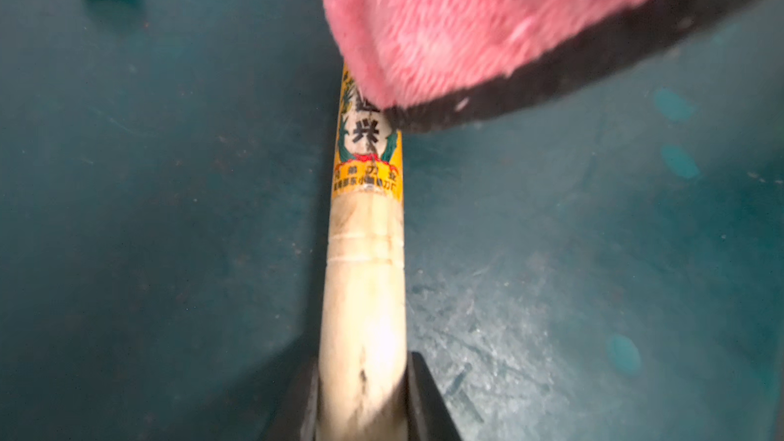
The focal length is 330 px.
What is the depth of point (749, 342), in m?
0.116
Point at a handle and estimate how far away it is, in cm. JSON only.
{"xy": [362, 353], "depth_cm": 7.4}
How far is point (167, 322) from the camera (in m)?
0.096
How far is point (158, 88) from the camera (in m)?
0.121
